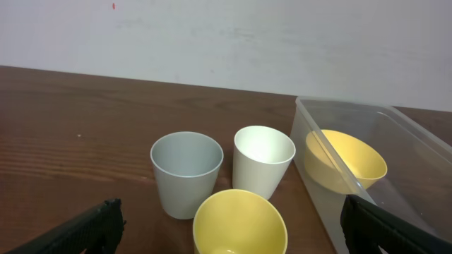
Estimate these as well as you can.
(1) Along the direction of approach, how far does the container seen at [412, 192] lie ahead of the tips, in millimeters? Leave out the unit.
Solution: 195
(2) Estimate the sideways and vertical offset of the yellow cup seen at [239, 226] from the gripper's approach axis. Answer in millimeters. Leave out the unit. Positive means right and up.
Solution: [12, -116]
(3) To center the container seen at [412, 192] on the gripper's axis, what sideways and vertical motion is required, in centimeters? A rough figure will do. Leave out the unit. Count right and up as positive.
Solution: [28, -17]
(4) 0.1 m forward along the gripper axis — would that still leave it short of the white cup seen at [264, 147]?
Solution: Yes.
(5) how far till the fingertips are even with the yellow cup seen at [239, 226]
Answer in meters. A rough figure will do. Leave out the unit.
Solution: 0.09
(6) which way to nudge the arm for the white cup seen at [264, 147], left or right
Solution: right
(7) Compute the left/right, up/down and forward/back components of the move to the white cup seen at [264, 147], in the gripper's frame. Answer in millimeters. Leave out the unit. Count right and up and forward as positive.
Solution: [51, -94, 206]
